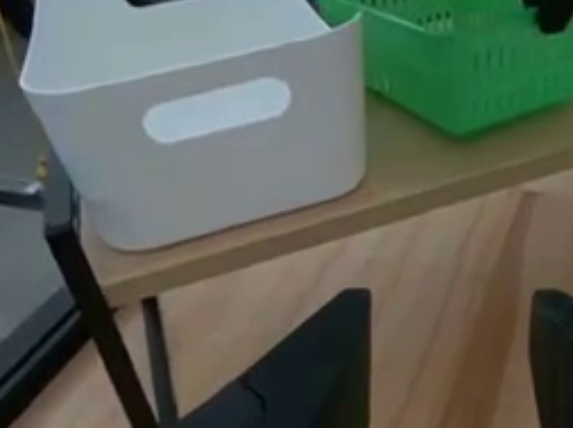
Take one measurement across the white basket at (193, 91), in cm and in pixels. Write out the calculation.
True span: about 12.4 cm
Opposite edges: (44, 124), (361, 45)
Span in pixels = sqrt((361 - 44)^2 + (124 - 45)^2) = 327 px
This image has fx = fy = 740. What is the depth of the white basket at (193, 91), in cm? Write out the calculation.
Depth = focal length * true span / span in pixels = 740 * 12.4 / 327 = 28.1 cm
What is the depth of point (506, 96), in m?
0.35
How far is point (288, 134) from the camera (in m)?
0.30
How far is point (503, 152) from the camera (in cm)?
35.1
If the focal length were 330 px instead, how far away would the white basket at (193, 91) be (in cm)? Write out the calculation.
Depth = focal length * true span / span in pixels = 330 * 12.4 / 327 = 12.5 cm
